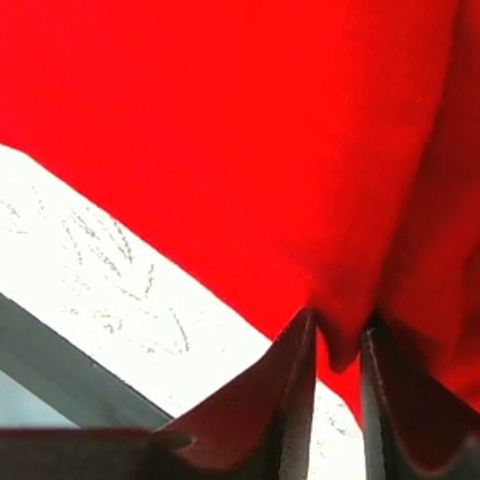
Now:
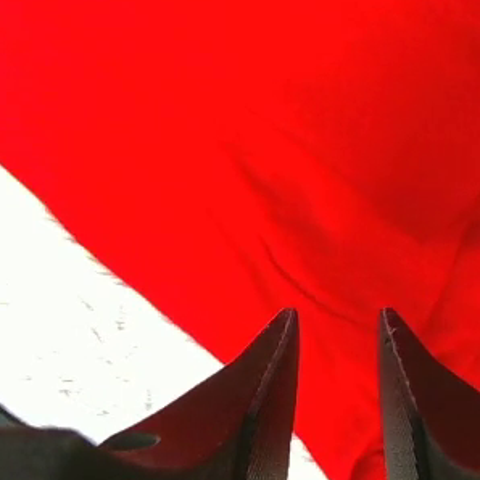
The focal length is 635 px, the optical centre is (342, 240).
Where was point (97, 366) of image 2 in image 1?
[124, 300]
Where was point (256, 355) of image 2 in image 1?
on the gripper
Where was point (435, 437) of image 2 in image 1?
on the gripper
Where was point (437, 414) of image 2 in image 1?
on the gripper
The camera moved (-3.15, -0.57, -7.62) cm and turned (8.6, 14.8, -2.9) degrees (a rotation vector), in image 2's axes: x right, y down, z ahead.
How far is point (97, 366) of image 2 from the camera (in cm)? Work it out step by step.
In image 1: (124, 300)
Lens distortion: small
Without the rotation = (124, 300) rotated by (-8.6, -14.8, 2.9) degrees = (-98, 397)
Parallax in x = -98 - 97 = -195 px
Pixels from centre = -98 - 342 = -440 px
Depth = (focal length * move right - pixels from centre * move ahead) / parallax = (635 * (-3.15) - (-440) * (-7.62)) / (-195) = (-2000.25 - 3352.8) / (-195) = -5353.05 / (-195) = 27.5 cm
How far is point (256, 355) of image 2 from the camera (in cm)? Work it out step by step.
In image 1: it moves with the camera, so can't triangulate
Depth by eye ≈ 11.1 cm
